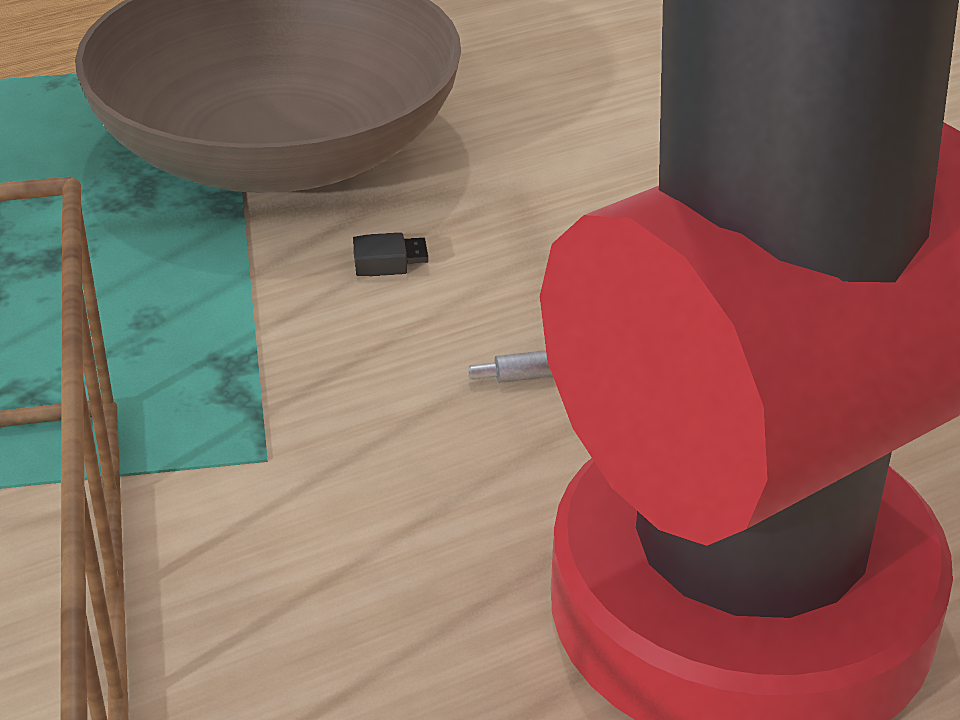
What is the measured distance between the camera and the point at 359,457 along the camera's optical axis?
59.0 centimetres

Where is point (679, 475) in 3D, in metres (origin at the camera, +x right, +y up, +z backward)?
(0.053, -0.031, -0.440)

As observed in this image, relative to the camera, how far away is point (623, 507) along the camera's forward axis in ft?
1.707

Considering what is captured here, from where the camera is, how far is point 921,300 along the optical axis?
424 millimetres

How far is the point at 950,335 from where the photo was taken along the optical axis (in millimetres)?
430

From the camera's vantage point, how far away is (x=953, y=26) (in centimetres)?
39.3

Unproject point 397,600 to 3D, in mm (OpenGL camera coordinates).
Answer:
(-27, -78, -536)

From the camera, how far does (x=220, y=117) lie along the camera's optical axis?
2.504 feet

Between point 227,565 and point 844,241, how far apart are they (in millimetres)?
243

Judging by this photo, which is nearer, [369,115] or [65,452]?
[65,452]

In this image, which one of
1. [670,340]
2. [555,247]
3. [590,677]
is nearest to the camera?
[670,340]

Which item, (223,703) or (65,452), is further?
(223,703)

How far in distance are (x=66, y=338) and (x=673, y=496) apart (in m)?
0.178

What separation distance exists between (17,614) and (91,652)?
0.126m

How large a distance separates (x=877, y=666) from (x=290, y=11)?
457 millimetres

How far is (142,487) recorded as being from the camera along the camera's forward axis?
0.576 meters

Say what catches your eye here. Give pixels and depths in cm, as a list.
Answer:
- plug [513,367]: 61.7 cm

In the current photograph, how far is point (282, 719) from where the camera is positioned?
498 millimetres
